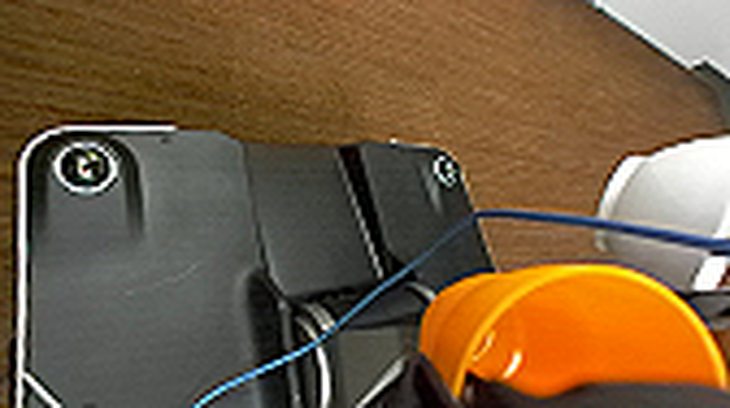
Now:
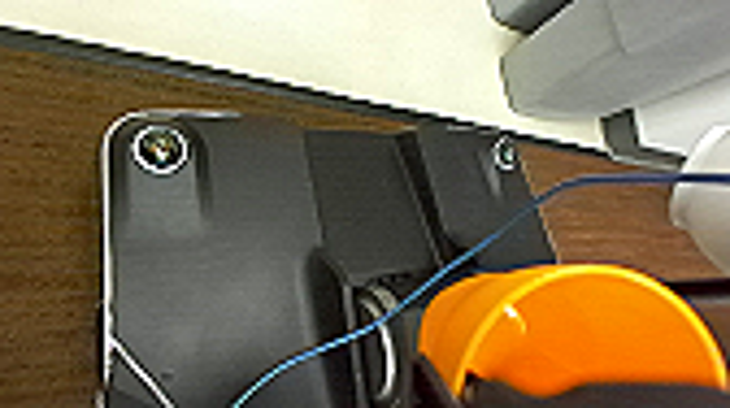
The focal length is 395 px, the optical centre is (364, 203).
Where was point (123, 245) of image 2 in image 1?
[41, 270]
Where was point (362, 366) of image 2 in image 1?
[300, 388]
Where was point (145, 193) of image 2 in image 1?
[67, 214]
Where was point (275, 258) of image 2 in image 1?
[211, 279]
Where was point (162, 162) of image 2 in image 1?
[87, 181]
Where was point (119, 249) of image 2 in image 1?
[35, 275]
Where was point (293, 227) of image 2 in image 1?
[230, 247]
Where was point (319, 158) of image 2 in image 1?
[261, 174]
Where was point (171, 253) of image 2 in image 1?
[96, 278]
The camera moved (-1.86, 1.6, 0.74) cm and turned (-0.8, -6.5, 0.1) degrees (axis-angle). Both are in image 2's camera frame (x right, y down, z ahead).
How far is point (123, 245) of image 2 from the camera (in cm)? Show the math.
Same point in image 1: (41, 270)
Lens distortion: small
Without the rotation = (41, 270) rotated by (0.8, 6.5, -0.1) degrees = (110, 260)
Shift in y = 260 - 245 = 15 px
Pixels from centre = 260 - 203 = 57 px
Depth = (focal length * move down - pixels from centre * move ahead) / shift = (395 * 1.6 - 57 * 0.74) / 15 = (632 - 42.18) / 15 = 589.82 / 15 = 39.3 cm
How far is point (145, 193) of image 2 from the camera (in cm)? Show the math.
Same point in image 1: (67, 214)
Lens distortion: small
Without the rotation = (67, 214) rotated by (0.8, 6.5, -0.1) degrees = (132, 208)
Shift in y = 208 - 193 = 15 px
Pixels from centre = 208 - 203 = 5 px
Depth = (focal length * move down - pixels from centre * move ahead) / shift = (395 * 1.6 - 5 * 0.74) / 15 = (632 - 3.7) / 15 = 628.3 / 15 = 41.9 cm
